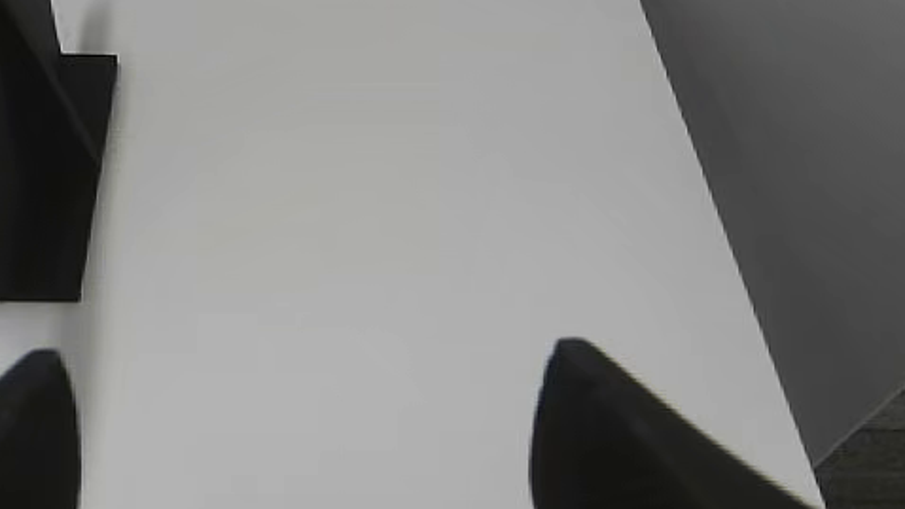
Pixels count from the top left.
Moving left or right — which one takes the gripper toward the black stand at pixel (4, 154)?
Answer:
left
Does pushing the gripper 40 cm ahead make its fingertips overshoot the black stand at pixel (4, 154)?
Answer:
yep
